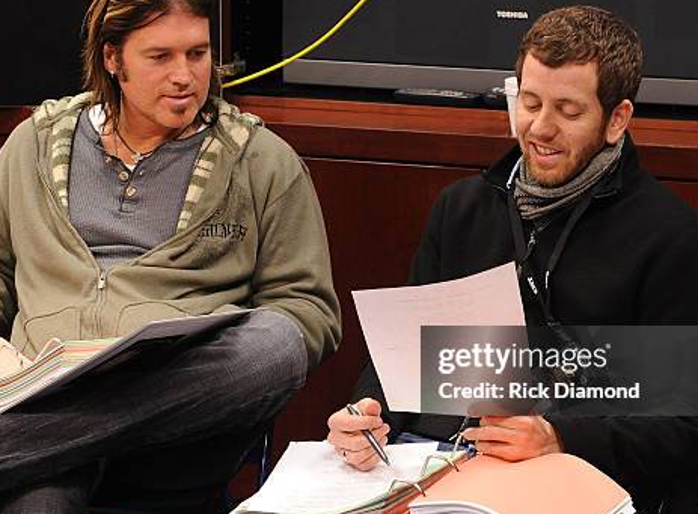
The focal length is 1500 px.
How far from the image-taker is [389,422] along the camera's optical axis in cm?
215

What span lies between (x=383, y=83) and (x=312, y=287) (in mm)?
925

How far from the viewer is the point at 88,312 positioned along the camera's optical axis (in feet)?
7.78

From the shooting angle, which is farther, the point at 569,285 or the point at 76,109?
the point at 76,109

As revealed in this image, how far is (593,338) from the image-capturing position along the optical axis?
2079mm

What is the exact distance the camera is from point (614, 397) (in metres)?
2.03

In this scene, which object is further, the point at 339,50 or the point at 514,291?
the point at 339,50

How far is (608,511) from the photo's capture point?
1.79 m

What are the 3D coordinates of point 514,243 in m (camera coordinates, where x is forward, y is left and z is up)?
(2.18, -0.24, 0.02)

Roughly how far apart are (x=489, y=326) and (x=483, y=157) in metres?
1.03

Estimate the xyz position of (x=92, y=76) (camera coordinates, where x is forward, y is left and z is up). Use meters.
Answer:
(2.52, 0.43, 0.30)

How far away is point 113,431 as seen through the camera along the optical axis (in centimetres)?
207

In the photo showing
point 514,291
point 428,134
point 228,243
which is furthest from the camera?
point 428,134

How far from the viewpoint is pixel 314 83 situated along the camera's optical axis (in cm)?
327

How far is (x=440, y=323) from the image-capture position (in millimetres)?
1888

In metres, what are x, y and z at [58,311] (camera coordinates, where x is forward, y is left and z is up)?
(2.39, 0.46, -0.09)

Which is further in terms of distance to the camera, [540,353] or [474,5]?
[474,5]

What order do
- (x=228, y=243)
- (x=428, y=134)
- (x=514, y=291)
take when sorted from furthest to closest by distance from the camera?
(x=428, y=134) → (x=228, y=243) → (x=514, y=291)

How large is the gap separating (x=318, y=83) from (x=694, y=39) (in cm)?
80

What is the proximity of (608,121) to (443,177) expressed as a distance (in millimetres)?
839

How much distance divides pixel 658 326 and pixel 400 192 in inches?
39.9

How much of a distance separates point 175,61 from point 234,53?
848mm

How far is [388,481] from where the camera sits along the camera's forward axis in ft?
6.24
